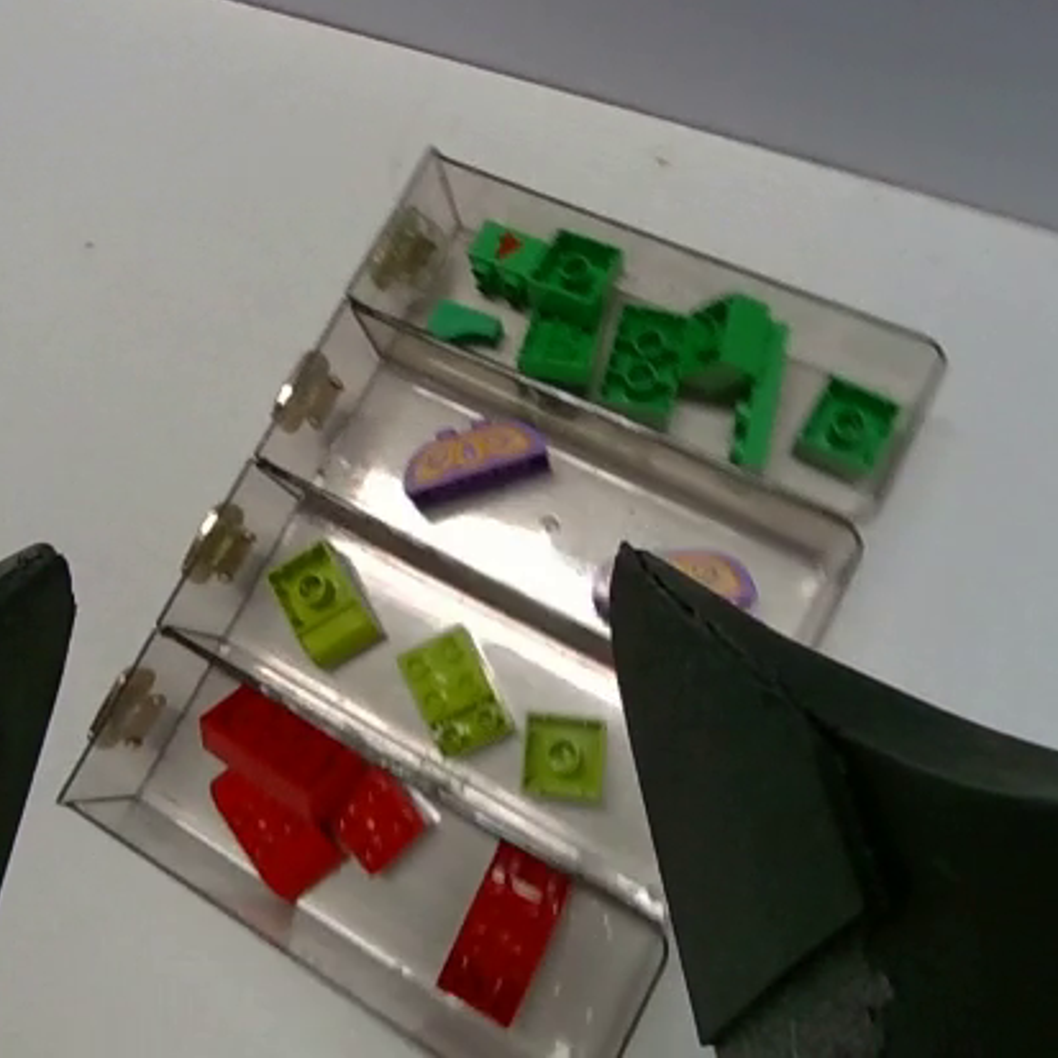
Input: In a mirrored copy of the camera image, which side of the purple lego at (x=493, y=454) would the small dark green lego at (x=846, y=436) appear on: left or right?
Output: left
Input: To bring the small green brick at (x=731, y=329) into the middle of the view after focusing on the purple lego at (x=493, y=454), should I tell the operator to pan left or right?
Output: right
